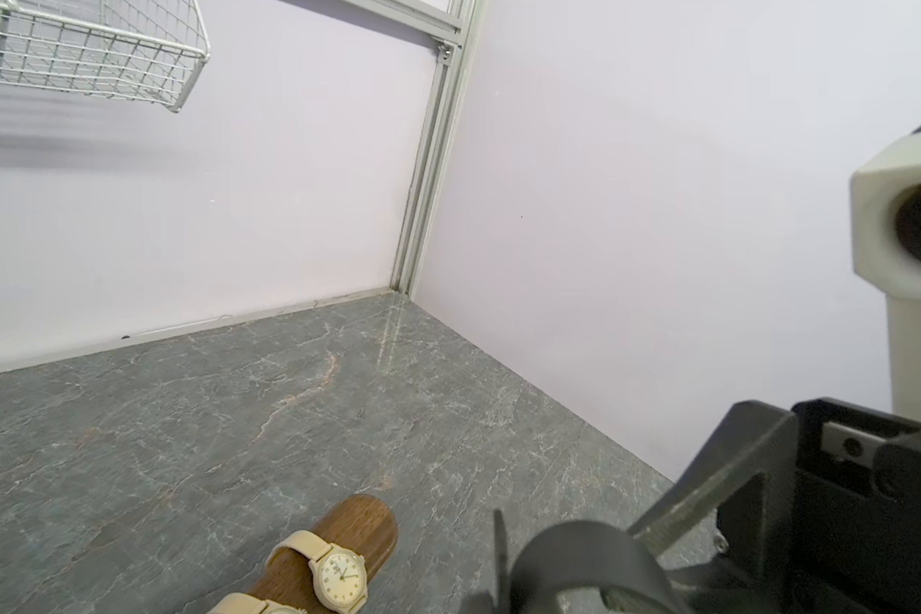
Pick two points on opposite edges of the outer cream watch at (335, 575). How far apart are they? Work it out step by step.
Actual size: about 5.9 cm
Opposite edges: (285, 538), (366, 598)
Size in the image = sqrt((366 - 285)^2 + (598 - 538)^2) = 101 px
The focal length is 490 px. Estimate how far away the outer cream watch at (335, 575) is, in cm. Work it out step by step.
Depth = focal length * actual size / size in the image = 490 * 5.9 / 101 = 28.6 cm
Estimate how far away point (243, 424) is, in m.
0.489
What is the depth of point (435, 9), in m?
0.684
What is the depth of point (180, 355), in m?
0.544
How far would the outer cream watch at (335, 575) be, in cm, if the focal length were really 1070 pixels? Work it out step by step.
Depth = focal length * actual size / size in the image = 1070 * 5.9 / 101 = 62.5 cm
